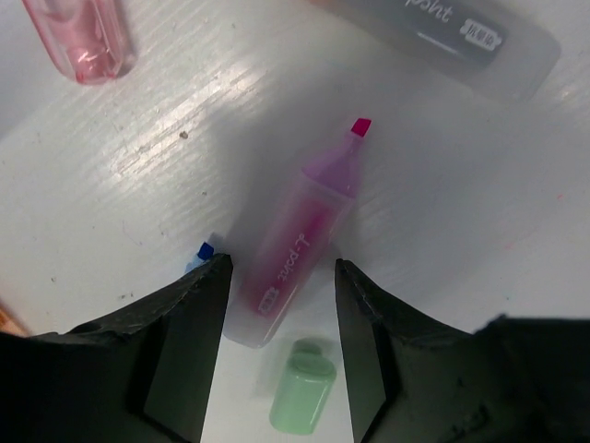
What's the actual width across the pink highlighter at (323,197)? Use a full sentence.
The pink highlighter at (323,197) is roughly 2.2 centimeters across.
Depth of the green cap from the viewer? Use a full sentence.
The green cap sits 15.7 centimeters from the camera.
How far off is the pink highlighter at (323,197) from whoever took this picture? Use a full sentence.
The image puts the pink highlighter at (323,197) at a depth of 12.9 centimeters.
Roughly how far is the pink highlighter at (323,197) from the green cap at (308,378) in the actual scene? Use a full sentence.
The segment joining the pink highlighter at (323,197) and the green cap at (308,378) has a length of 8.2 centimeters.
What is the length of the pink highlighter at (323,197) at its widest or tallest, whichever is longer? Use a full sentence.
The longest side of the pink highlighter at (323,197) is approximately 10.7 centimeters.
